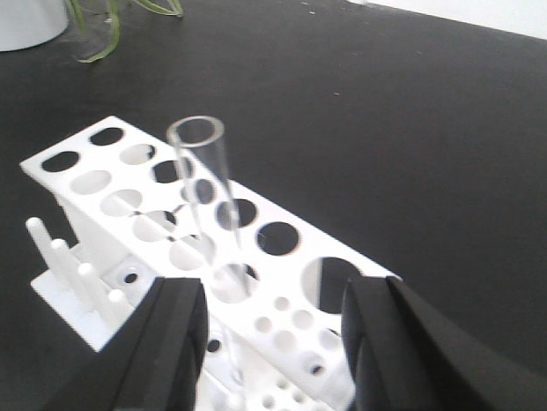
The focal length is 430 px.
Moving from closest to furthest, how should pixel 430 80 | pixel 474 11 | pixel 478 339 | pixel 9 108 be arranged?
pixel 478 339
pixel 9 108
pixel 430 80
pixel 474 11

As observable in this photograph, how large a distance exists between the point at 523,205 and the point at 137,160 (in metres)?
0.320

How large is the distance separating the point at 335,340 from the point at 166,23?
2.023ft

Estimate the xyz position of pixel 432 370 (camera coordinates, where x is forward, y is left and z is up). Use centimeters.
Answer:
(8.0, -2.9, -3.0)

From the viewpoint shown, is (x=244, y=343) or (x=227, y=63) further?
(x=227, y=63)

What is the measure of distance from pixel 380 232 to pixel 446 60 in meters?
0.334

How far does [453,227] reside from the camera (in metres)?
0.361

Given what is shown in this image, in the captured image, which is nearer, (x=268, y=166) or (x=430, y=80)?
(x=268, y=166)

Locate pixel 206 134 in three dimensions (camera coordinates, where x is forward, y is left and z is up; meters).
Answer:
(0.152, 0.023, 0.025)

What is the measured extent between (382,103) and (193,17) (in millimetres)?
361

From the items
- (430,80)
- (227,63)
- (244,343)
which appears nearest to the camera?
(244,343)

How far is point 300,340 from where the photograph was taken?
0.187 meters

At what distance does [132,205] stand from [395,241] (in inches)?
8.19

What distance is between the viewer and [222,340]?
268 millimetres

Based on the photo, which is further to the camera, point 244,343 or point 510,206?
point 510,206

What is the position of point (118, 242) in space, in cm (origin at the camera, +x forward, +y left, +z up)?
(22.3, 7.9, -1.9)

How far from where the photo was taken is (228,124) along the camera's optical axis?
0.467 meters

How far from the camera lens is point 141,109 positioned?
1.602ft

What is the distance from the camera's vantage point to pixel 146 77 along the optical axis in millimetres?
544

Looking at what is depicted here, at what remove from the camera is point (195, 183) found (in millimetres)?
153

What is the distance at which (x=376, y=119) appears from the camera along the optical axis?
1.562ft

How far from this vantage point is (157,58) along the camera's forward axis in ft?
1.904

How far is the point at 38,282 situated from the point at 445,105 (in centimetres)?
43.8
